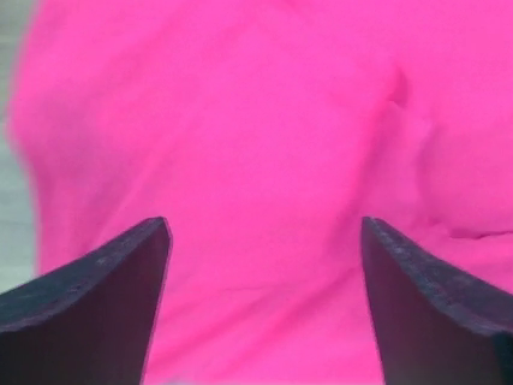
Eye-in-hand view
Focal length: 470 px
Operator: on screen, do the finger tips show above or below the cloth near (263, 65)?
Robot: below
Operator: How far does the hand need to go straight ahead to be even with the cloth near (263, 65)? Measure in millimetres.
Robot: 150
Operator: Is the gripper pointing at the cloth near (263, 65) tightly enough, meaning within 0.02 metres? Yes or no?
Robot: no
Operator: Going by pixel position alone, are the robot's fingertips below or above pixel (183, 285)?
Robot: above
